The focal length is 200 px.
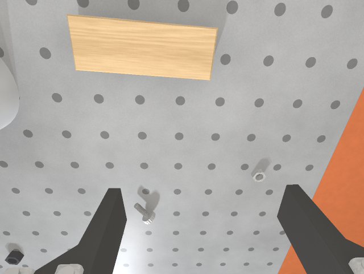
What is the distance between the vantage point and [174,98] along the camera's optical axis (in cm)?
13.8

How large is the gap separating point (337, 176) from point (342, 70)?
1.626 metres

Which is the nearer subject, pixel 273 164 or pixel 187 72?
pixel 187 72

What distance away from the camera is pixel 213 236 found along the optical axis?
0.209 meters

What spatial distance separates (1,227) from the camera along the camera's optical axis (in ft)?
0.633

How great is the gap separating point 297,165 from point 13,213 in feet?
0.840

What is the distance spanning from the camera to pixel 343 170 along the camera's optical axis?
137.1 cm

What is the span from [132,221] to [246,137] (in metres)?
0.133

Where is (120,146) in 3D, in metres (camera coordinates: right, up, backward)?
(-0.048, -0.007, -0.155)

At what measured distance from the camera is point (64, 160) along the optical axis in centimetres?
15.9

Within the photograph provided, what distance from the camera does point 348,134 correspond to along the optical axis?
1.236m

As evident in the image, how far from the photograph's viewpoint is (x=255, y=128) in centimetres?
15.1

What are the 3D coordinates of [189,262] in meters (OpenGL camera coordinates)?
(0.008, -0.142, -0.229)

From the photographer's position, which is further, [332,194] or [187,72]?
[332,194]

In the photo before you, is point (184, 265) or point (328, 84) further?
point (184, 265)

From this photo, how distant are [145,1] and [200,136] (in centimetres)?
9.1

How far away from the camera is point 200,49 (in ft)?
0.362
